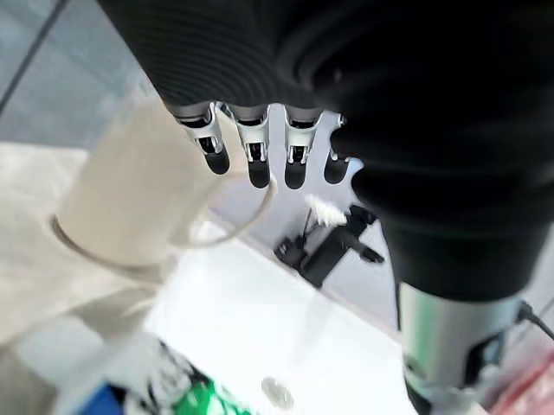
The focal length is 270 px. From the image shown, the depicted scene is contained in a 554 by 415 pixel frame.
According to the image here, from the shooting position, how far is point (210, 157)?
0.508ft

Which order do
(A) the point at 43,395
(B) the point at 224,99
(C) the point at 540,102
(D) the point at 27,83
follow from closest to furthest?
1. (C) the point at 540,102
2. (B) the point at 224,99
3. (A) the point at 43,395
4. (D) the point at 27,83

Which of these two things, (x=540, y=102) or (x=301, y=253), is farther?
(x=301, y=253)

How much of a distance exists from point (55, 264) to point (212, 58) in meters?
0.171

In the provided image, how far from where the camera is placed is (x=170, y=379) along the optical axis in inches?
4.47

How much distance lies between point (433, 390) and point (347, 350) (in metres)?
0.418

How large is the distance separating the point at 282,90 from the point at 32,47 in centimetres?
58.4

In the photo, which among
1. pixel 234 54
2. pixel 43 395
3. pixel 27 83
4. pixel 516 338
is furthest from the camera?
pixel 516 338

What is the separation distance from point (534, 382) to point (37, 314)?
3.377 feet

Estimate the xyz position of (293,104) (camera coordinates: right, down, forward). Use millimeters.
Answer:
(3, -38, 85)

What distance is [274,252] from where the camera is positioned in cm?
55.0

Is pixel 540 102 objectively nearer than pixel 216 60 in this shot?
Yes

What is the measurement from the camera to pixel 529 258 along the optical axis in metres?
0.062

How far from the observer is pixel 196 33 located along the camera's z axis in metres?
0.061

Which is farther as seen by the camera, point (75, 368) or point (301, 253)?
point (301, 253)

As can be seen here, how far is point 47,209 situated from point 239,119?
0.175 metres

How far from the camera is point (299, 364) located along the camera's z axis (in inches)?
16.37

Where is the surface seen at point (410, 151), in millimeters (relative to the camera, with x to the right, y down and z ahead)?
(25, -14, 53)

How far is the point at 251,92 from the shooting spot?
0.082 metres

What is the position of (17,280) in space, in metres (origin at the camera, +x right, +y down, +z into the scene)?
(-0.153, 0.032, 0.154)

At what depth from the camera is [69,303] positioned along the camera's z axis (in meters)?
0.163

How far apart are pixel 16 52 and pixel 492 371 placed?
0.677m

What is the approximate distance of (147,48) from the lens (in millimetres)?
67
